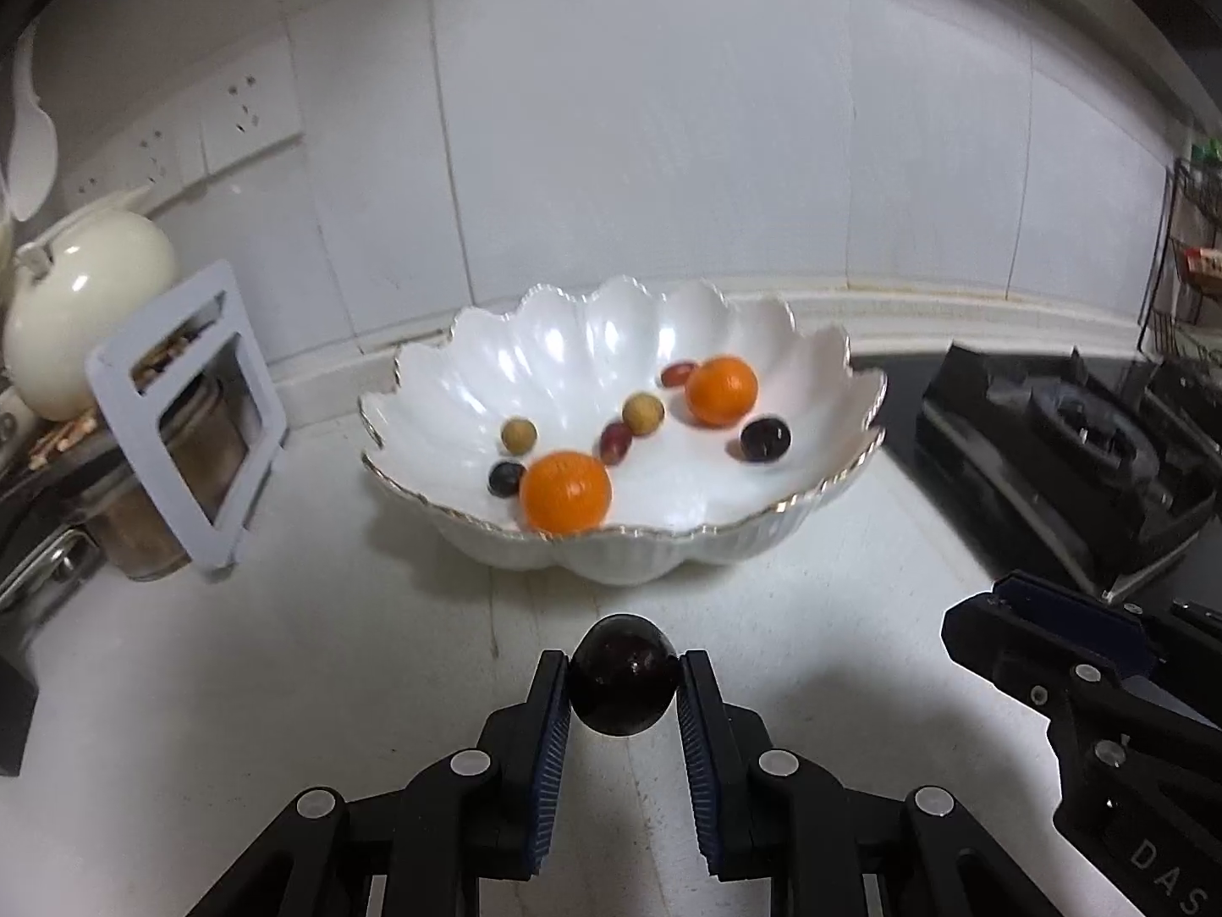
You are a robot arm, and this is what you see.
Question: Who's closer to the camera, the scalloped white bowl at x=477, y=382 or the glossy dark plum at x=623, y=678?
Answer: the glossy dark plum

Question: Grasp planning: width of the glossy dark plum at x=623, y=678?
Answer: 0.026 meters

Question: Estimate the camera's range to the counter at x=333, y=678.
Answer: 0.214 meters

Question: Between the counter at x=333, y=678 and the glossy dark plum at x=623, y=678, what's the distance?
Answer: 0.176 meters

